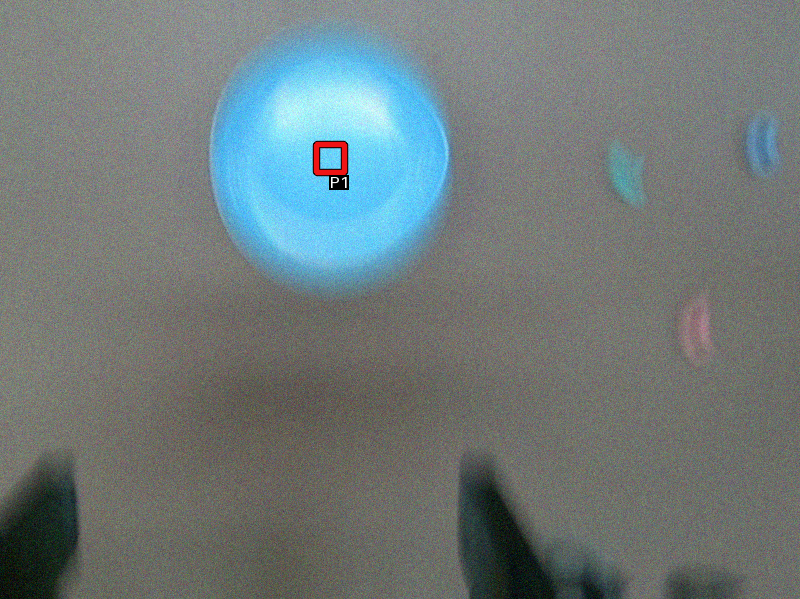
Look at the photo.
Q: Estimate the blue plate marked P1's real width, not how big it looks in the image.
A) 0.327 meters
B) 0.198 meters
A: B
